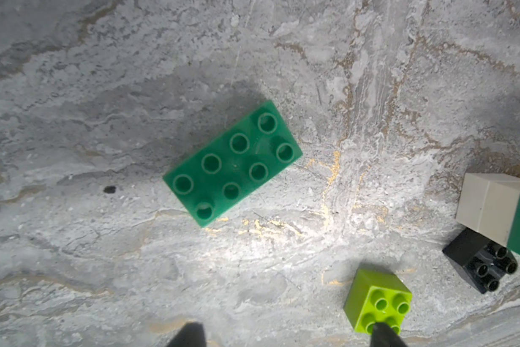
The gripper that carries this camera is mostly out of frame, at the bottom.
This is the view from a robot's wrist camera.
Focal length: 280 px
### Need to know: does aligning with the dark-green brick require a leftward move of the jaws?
Yes

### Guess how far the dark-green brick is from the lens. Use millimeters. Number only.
140

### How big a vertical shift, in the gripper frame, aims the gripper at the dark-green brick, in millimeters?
32 up

